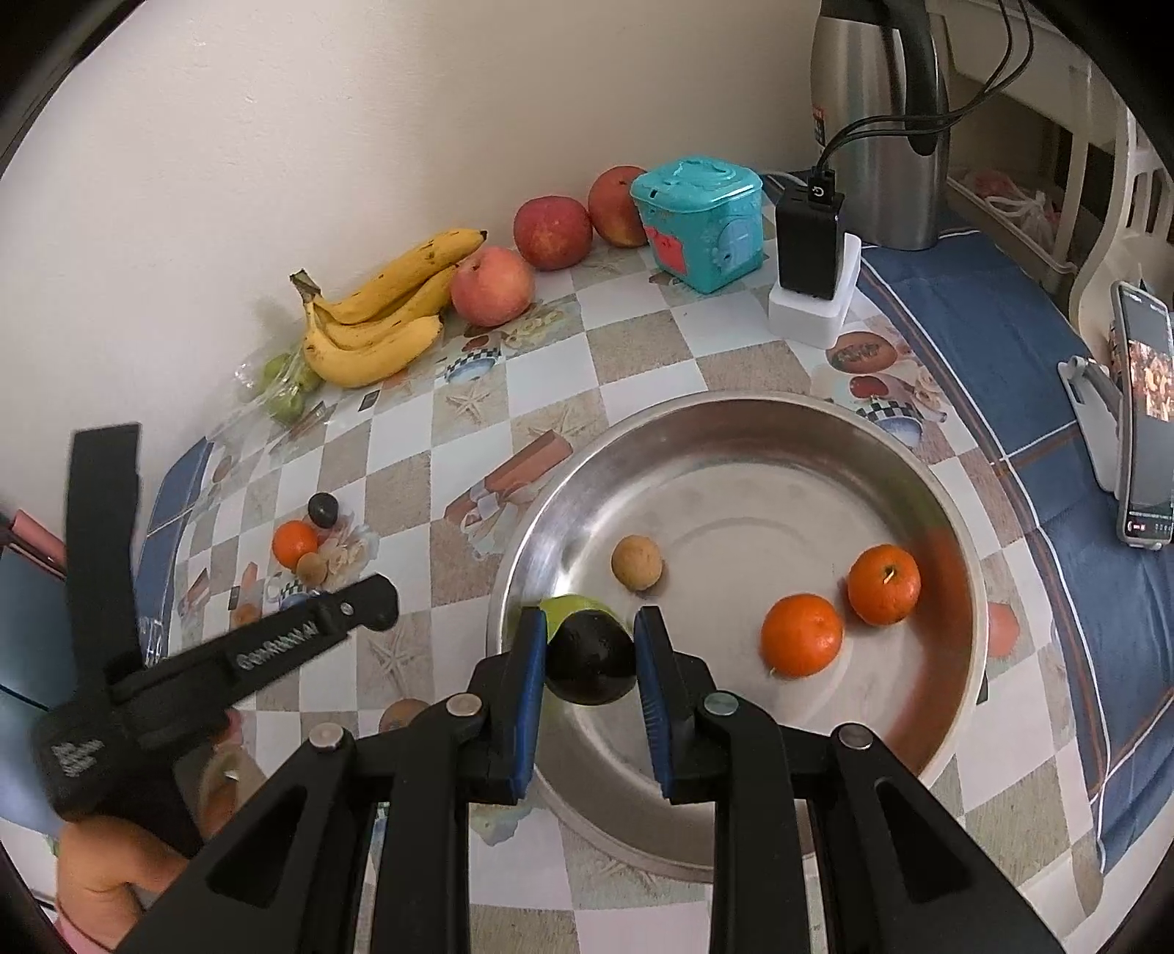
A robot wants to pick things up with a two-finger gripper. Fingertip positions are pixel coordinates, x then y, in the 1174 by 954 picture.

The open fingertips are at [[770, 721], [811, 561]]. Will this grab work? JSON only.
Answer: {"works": true}

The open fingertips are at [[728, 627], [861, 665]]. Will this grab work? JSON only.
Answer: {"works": true}

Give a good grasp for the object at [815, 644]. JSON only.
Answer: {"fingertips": [[753, 600], [839, 681]]}

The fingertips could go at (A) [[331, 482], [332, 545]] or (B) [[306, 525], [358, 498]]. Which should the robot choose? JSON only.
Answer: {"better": "A", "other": "blocked"}

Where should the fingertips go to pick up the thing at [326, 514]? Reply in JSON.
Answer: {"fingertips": [[330, 489], [330, 538]]}

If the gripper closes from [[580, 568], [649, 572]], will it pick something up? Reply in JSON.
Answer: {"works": false, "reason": "finger_hits_object"}

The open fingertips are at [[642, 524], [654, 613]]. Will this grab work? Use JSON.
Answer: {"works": true}

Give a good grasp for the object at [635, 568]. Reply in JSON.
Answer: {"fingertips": [[602, 593], [678, 544]]}

